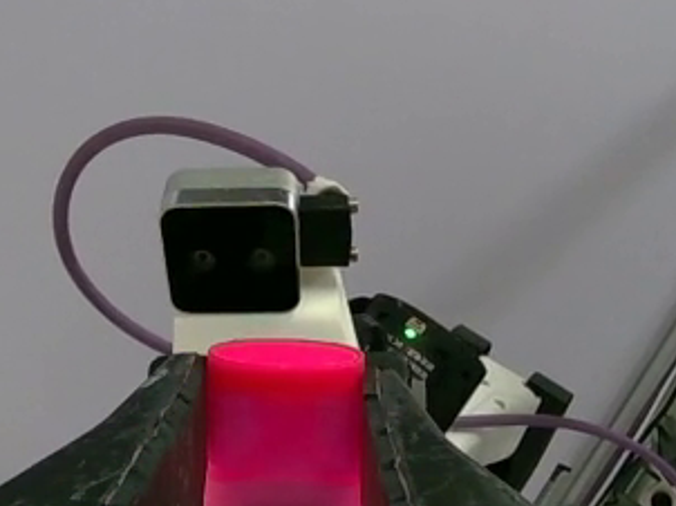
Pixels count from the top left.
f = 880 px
Where along the depth axis is point (511, 148), counting from the camera? 0.751 metres
Given 0.3 metres, is point (475, 448) nearer the camera than that? Nope
0.6 metres: is point (397, 319) farther than that from the camera? Nope
Give the depth of point (97, 115) relative to the camera. 0.729 metres
Next, the distance between point (475, 448) and point (128, 332). 0.357 metres
